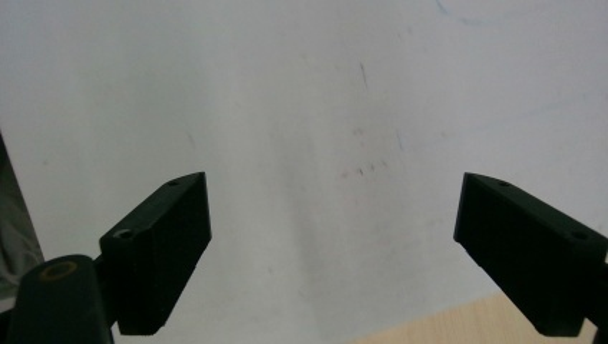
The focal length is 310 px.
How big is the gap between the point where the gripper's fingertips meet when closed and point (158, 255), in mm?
60

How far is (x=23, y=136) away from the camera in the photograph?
0.200 m

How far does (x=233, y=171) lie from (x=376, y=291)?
13.4cm

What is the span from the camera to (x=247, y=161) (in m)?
0.212

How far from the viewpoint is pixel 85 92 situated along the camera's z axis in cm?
20.1

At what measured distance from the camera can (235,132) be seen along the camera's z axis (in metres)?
0.210

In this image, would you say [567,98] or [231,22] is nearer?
[231,22]

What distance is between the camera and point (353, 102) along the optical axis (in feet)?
0.708

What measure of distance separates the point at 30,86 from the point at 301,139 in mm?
178

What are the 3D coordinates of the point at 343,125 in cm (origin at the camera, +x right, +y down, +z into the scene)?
(2.8, -3.3, 21.6)

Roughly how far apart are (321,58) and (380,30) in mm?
46

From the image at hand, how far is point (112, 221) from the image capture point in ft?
0.677

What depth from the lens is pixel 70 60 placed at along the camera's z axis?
7.85 inches

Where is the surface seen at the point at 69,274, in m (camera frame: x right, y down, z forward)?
(-0.046, 0.020, 0.060)

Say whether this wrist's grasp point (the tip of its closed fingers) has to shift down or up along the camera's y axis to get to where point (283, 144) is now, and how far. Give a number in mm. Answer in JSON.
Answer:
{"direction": "up", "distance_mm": 28}

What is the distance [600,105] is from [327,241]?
0.227 m

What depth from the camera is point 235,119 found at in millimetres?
210

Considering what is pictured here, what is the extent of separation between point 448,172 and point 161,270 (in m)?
0.207

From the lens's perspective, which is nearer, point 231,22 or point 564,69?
point 231,22

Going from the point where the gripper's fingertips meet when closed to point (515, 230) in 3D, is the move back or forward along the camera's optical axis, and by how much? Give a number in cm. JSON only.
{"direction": "back", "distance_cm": 3.5}

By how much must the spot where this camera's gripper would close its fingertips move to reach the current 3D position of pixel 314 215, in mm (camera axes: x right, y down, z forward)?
(-1, 22, 106)

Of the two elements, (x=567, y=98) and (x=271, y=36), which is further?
(x=567, y=98)

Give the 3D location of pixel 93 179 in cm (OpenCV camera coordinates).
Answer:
(-13.8, 0.5, 20.4)

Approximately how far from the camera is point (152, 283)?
69 millimetres

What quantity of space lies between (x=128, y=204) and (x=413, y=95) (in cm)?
20.9
